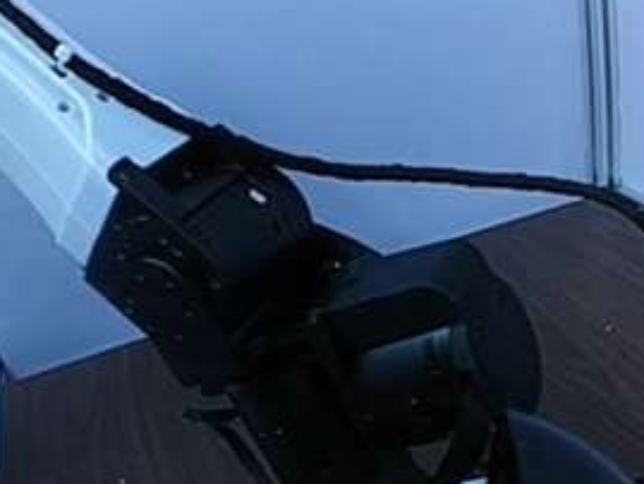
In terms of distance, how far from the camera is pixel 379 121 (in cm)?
84.4

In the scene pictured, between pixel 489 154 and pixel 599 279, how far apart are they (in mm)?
234

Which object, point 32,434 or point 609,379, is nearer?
point 609,379

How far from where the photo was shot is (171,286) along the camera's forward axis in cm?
29.4

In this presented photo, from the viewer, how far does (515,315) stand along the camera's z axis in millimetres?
301

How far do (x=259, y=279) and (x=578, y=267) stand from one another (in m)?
0.52

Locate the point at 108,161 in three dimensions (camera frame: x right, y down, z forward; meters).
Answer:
(-0.079, -0.030, 0.294)

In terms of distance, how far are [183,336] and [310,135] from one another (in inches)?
21.24

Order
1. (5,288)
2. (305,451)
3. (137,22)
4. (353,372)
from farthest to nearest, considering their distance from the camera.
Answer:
(5,288)
(137,22)
(305,451)
(353,372)

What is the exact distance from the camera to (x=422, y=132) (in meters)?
0.87

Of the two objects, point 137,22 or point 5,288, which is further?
point 5,288

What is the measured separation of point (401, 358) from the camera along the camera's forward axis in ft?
0.92

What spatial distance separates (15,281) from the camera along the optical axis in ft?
2.54

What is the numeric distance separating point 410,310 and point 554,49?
2.290 ft

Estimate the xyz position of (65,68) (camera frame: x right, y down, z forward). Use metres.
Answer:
(-0.104, -0.071, 0.315)

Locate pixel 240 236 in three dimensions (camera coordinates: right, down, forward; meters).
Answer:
(-0.030, -0.002, 0.301)

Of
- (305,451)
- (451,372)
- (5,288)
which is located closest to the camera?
(451,372)

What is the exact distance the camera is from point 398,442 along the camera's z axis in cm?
29.4

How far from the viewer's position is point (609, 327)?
653 millimetres

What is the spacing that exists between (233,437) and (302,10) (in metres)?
0.52

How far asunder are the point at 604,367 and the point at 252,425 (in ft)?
1.24

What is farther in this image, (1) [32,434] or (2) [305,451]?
(1) [32,434]

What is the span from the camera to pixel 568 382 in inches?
23.50
